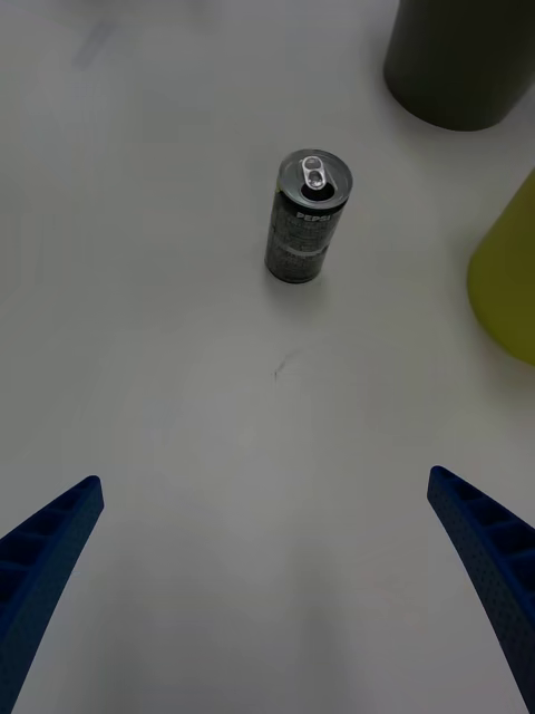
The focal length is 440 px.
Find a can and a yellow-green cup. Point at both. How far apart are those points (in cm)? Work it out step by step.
Can: at (309, 199), depth ≈ 29.3 cm
Yellow-green cup: at (502, 276), depth ≈ 35.1 cm
Gap in the image plane ≈ 16.7 cm
Depth gap = 35.1 − 29.3 = 5.8 cm
Straight-line distance = √(gap in the image plane² + depth gap²) = √(16.7² + 5.8²) = 17.7 cm
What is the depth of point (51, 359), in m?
0.324
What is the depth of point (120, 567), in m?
0.281
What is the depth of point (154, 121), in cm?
42.3
